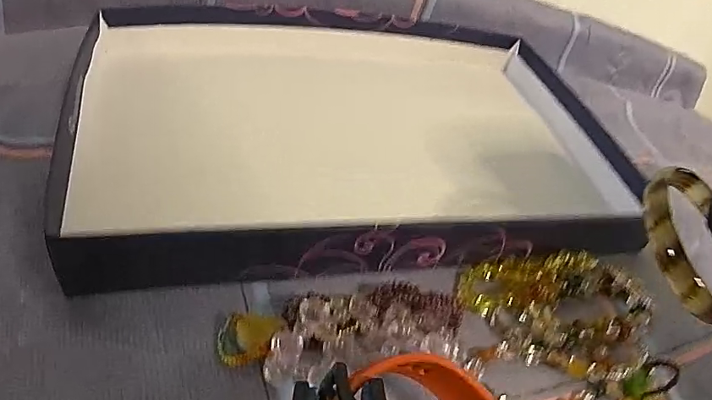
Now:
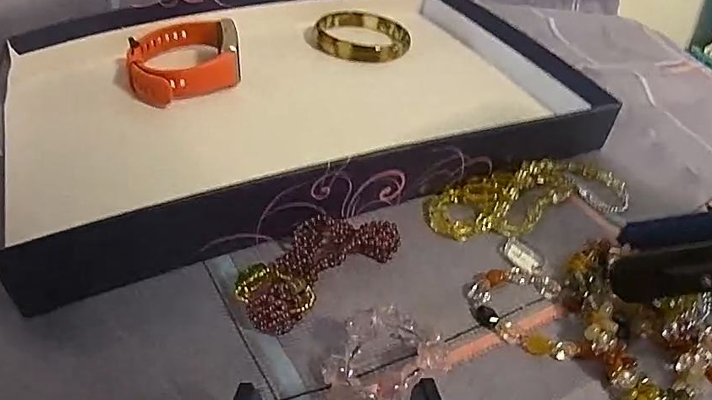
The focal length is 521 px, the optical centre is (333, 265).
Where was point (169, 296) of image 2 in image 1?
[202, 308]
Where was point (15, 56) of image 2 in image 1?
[105, 29]
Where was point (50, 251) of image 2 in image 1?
[101, 245]
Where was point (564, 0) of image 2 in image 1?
[646, 83]
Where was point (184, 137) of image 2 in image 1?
[250, 154]
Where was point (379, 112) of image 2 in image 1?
[438, 169]
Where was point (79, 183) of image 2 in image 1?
[142, 176]
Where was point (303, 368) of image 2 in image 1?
out of view
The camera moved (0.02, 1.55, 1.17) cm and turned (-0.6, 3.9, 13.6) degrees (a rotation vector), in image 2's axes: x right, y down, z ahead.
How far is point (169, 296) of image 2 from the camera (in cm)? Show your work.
Same point in image 1: (202, 308)
Lens distortion: small
Without the rotation = (202, 308) rotated by (0.6, -3.9, -13.6) degrees = (178, 338)
Shift in y = 338 - 296 = 42 px
Pixels from centre = 338 - 265 = 73 px
Depth = (focal length * move down - pixels from centre * move ahead) / shift = (521 * 1.55 - 73 * 1.17) / 42 = (807.55 - 85.41) / 42 = 722.14 / 42 = 17.2 cm
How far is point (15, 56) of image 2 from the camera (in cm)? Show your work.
Same point in image 1: (105, 29)
Lens distortion: too large to triangulate
Depth by eye ≈ 24.1 cm
